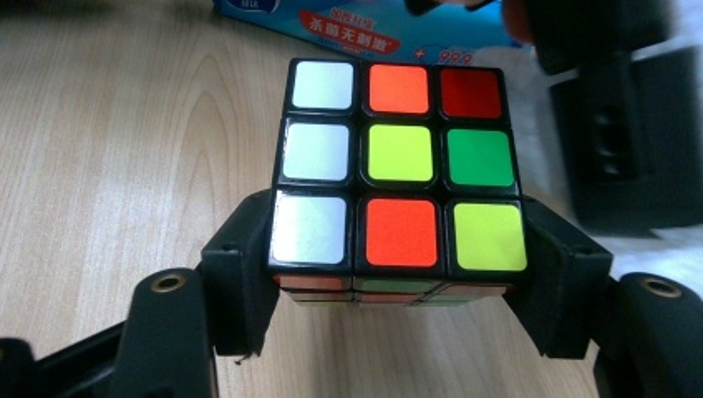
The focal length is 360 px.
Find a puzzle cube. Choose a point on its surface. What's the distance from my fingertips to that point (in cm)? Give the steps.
Where the fingertips would meet: at (379, 219), depth: about 11.2 cm
Puzzle cube: at (398, 171), depth: about 7.4 cm
Ahead = object depth - fingertip depth = 7.4 - 11.2 = -3.8 cm
Right of the fingertips: about 0.1 cm
Down from the fingertips: about -1.2 cm
Straight-line distance = sqrt(ahead^2 + right^2 + down^2) = sqrt((-3.8)^2 + 0.1^2 + (-1.2)^2) = 4.0 cm
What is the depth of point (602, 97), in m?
0.067
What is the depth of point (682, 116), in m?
0.064
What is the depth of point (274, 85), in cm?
21.6
